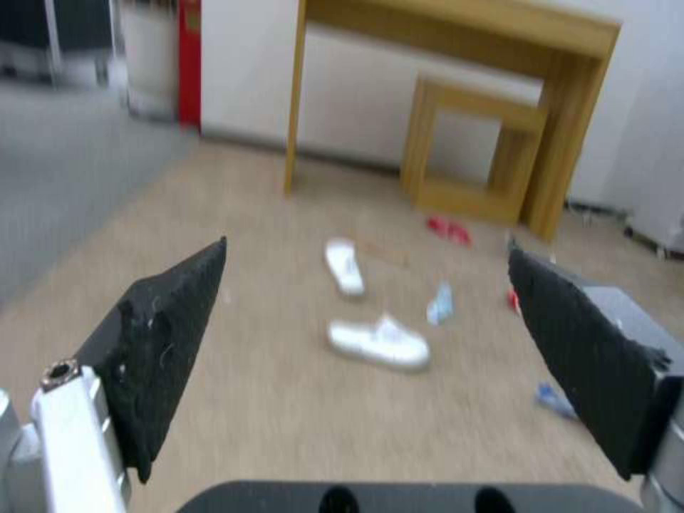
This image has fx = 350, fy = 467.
Operator: I'd like the distance from the camera to the slippers located at <380, 342>. I need it in m.
Robot: approximately 0.9 meters
Operator: I'd like the distance from the camera to pixel <383, 184>. I need it in m.
Robot: approximately 2.0 meters
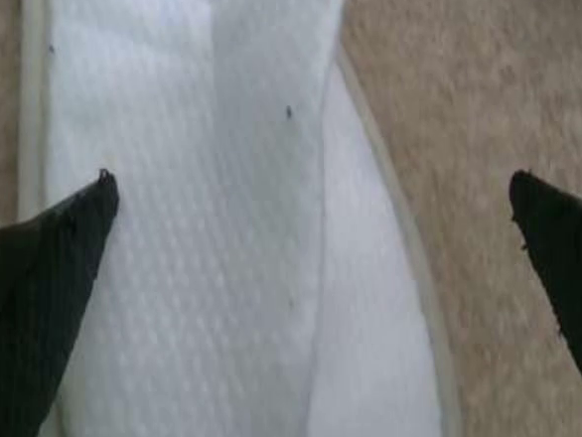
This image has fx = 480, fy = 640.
Operator: I'd like the distance from the camera to pixel <522, 130>. I need it in m.
Robot: approximately 0.2 meters
Operator: I'd like the distance from the camera to pixel <533, 42>. I need it in m.
Robot: approximately 0.2 meters
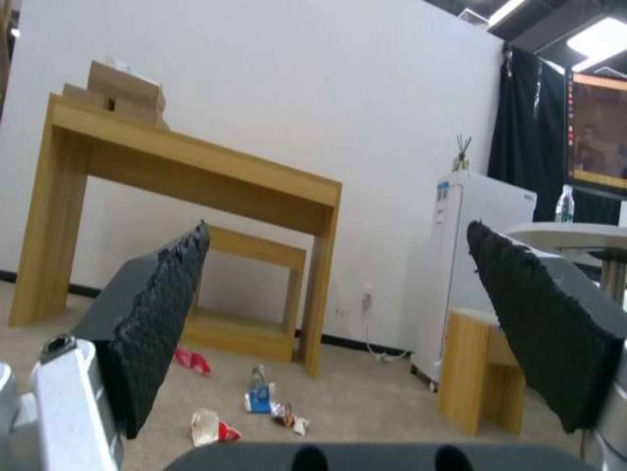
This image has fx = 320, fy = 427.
Operator: I'd like the distance from the camera to the red wrapper located at <192, 360>. I need it in m.
Robot: approximately 1.4 meters
Operator: I'd like the distance from the camera to the red-white cup located at <211, 426>. I need it in m.
Robot: approximately 0.9 meters
